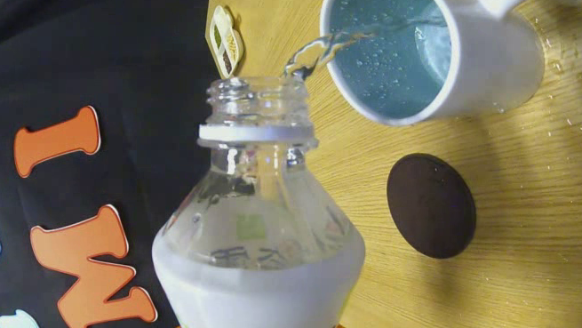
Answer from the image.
What distance separates the spot at pixel [394, 204] from the camera in inches? Digits only. 11.8
As seen in the photo, which lies farther from the camera: the black booth cloth at [72, 43] or the white mug at [482, 57]? black booth cloth
How far from the camera would you say the dark round coaster at [432, 205] is in inches? Digits only. 9.9
distance from camera to the spot at pixel [235, 271] in inches? Digits only. 2.7
Distance of the white mug at [482, 57] relative to the dark round coaster at [432, 205] in inches? Digits only. 7.7
